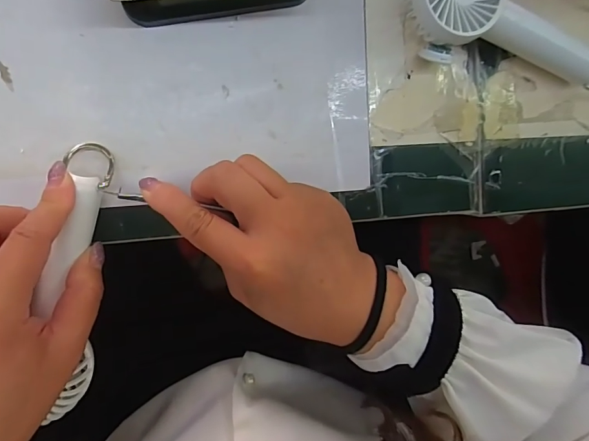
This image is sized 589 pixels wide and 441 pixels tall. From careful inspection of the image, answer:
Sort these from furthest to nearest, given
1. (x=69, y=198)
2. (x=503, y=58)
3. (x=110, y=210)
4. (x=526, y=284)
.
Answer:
(x=526, y=284) → (x=503, y=58) → (x=110, y=210) → (x=69, y=198)

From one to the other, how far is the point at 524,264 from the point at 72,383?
0.622m

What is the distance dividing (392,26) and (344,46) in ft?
0.117

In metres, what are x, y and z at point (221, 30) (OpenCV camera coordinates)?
(-0.047, -0.121, 0.235)

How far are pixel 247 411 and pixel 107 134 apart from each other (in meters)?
0.194

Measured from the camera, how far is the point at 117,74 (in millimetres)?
227

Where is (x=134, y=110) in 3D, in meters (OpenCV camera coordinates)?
(-0.101, -0.070, 0.233)

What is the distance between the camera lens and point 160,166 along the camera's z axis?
238 mm

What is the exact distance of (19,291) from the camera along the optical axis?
0.583 feet

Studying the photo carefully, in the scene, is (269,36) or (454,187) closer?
(269,36)

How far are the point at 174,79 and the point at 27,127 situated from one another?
0.303 feet

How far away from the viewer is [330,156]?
0.855 feet

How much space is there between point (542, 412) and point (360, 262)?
13.6 centimetres

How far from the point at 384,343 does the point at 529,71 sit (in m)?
0.211

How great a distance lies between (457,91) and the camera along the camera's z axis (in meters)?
0.271

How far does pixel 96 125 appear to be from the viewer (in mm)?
229

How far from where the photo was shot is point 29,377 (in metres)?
0.183

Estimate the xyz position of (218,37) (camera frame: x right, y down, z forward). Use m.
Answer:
(-0.049, -0.117, 0.235)

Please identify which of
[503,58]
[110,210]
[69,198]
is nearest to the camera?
[69,198]

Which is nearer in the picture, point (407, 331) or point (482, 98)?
point (407, 331)

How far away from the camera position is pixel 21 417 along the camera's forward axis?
7.24 inches

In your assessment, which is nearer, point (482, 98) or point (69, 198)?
point (69, 198)

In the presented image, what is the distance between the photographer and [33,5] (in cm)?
21.0
